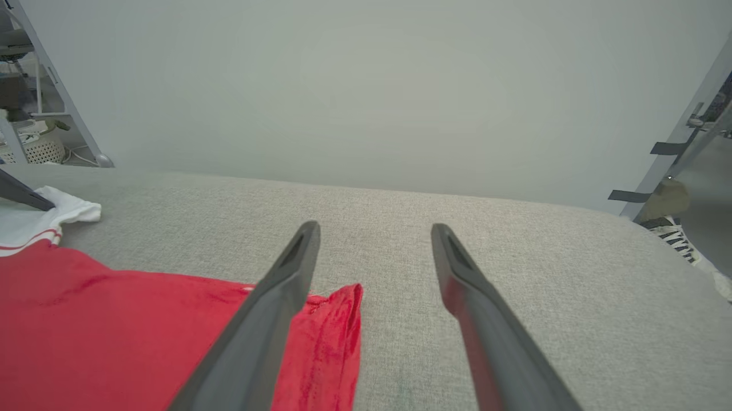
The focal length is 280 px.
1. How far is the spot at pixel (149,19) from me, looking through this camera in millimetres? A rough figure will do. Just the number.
474
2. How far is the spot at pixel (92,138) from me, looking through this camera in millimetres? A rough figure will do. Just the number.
692
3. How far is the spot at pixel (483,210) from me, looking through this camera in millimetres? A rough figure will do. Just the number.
322
